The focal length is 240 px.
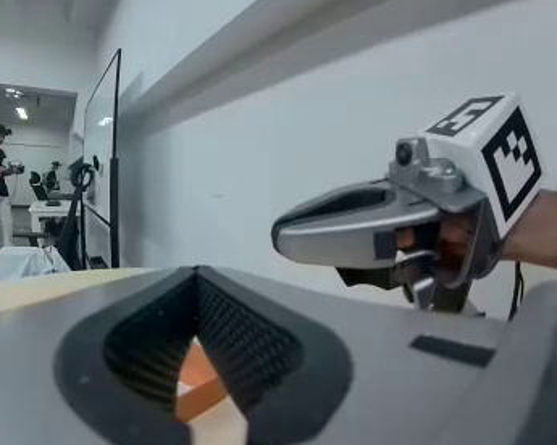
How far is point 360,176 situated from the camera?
56.3cm

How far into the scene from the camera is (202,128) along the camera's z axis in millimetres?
914

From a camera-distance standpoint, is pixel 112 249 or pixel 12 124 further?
pixel 12 124

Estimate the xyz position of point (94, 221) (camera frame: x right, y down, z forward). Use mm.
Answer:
(-2184, 113, 2452)

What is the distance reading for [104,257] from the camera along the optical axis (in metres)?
2.298

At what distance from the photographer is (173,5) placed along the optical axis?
673 millimetres

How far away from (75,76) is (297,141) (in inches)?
121.45

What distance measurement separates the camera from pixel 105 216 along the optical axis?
102.2 centimetres

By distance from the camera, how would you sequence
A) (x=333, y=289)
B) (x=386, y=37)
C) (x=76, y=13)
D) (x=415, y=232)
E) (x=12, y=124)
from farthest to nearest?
1. (x=12, y=124)
2. (x=76, y=13)
3. (x=333, y=289)
4. (x=386, y=37)
5. (x=415, y=232)

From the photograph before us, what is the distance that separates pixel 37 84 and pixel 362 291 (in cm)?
341.0

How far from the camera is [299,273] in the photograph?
70.7 cm

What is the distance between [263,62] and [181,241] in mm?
855

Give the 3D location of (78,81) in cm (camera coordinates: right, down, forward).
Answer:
(-234.4, -162.3, 190.5)

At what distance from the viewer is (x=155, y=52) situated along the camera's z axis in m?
0.802

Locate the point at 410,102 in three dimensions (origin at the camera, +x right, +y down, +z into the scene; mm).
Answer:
(283, -221, 462)

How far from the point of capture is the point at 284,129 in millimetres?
668

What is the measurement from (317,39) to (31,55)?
3.280 m

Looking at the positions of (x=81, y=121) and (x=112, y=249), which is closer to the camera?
(x=112, y=249)

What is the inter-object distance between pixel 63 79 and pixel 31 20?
0.962 m

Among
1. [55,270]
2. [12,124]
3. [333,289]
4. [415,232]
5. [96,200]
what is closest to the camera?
[415,232]

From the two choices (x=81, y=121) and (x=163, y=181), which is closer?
(x=163, y=181)

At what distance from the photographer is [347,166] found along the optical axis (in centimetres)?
57.9

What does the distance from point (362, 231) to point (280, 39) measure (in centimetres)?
70.2
